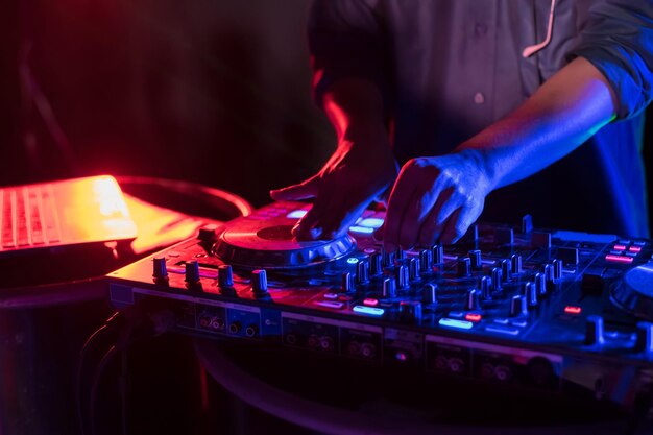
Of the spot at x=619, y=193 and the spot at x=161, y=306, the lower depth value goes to the spot at x=161, y=306.
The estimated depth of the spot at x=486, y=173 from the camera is 1.70m.
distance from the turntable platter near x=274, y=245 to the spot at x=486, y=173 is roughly 0.34m
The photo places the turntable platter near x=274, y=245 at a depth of 1.64m.
